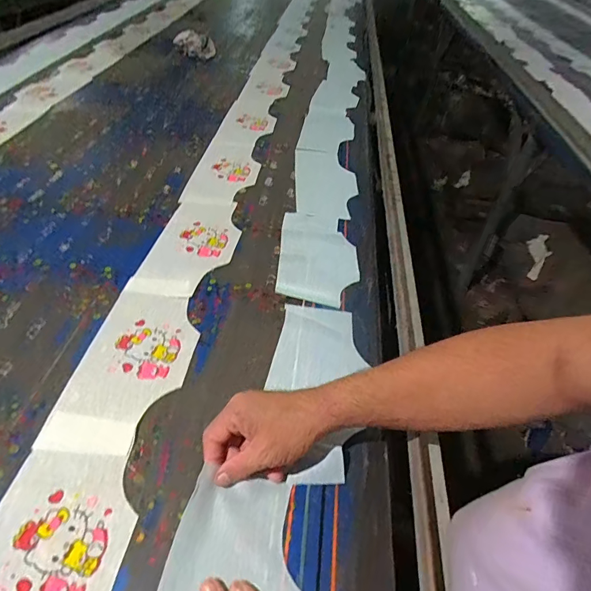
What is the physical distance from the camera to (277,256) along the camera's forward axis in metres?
0.713

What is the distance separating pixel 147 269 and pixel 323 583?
1.624 feet

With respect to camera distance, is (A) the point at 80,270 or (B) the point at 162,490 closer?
(B) the point at 162,490

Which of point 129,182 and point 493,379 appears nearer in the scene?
point 493,379

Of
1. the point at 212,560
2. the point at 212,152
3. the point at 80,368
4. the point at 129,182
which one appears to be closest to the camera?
the point at 212,560

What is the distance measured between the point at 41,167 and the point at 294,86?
815 millimetres

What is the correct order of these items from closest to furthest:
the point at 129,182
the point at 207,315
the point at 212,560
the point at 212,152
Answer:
the point at 212,560, the point at 207,315, the point at 129,182, the point at 212,152

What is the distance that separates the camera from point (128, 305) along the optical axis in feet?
2.000

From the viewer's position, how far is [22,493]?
16.33 inches

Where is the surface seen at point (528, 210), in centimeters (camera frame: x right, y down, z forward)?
(142.4, -51.9, 245.9)

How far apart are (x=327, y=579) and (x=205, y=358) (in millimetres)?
289

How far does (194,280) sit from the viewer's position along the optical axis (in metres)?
0.654

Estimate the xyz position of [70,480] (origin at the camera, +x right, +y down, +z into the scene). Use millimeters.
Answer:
(-233, 192, 425)

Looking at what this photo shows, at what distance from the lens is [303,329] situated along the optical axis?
591mm

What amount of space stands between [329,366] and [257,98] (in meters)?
0.953

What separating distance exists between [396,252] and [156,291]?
0.433 m

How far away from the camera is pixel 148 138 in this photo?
100.1 cm

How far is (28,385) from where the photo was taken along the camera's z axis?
0.503 m

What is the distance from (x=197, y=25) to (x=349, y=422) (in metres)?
1.743

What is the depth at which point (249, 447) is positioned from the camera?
0.400 metres

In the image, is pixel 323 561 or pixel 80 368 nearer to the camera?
pixel 323 561

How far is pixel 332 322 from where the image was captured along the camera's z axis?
1.991 ft

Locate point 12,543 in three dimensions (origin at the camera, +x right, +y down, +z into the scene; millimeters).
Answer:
(-265, 233, 385)
